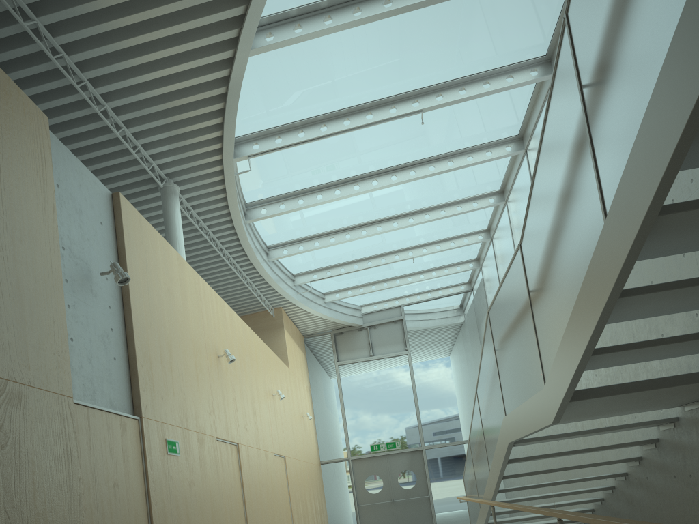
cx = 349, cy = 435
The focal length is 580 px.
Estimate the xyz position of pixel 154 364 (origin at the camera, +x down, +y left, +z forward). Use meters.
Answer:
(-0.66, 1.83, 5.43)

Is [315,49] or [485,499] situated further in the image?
[485,499]

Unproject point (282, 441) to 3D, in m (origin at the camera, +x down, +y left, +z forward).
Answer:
(0.12, 1.26, 10.94)

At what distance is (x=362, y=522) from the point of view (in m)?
15.4

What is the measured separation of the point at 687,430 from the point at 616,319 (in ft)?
8.99

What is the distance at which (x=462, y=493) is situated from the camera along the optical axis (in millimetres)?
15209

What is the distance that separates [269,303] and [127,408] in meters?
8.16

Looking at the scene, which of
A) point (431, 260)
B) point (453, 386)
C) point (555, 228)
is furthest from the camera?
point (453, 386)

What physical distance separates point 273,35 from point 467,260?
8912 millimetres

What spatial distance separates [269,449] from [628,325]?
5765 millimetres

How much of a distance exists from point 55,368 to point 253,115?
4.82m

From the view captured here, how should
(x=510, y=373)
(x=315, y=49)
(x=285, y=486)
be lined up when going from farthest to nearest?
1. (x=285, y=486)
2. (x=315, y=49)
3. (x=510, y=373)

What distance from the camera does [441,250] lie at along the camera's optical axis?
12358mm

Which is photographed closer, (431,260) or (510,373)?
(510,373)

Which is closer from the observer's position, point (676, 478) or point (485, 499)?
point (676, 478)

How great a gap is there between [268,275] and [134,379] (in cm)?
633

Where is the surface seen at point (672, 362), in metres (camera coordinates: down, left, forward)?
(-0.66, -2.93, 5.26)

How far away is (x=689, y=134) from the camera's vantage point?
1.78 meters

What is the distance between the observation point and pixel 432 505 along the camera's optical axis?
15.2 meters

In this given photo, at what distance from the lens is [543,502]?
36.1 ft

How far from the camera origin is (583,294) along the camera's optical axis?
9.21 feet

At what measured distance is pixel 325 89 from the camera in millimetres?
6876

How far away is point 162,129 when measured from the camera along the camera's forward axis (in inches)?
247
